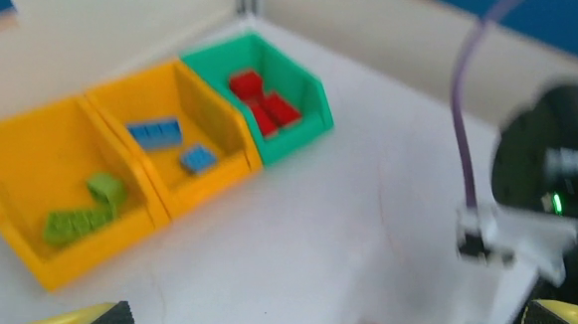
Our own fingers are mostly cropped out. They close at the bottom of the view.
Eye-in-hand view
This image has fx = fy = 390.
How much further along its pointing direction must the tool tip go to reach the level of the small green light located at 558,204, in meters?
Estimated 0.093 meters.
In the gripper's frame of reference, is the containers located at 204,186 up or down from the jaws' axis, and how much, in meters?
The up/down move of the end effector in its own frame that lines it up with the containers located at 204,186 is 0.120 meters down.
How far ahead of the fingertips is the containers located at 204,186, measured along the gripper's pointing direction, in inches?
Estimated 12.0 inches.
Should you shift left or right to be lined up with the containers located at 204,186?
Confirmed: left.
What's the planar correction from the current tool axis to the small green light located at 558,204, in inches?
It's 4.4 inches right and 0.8 inches down in the gripper's frame.
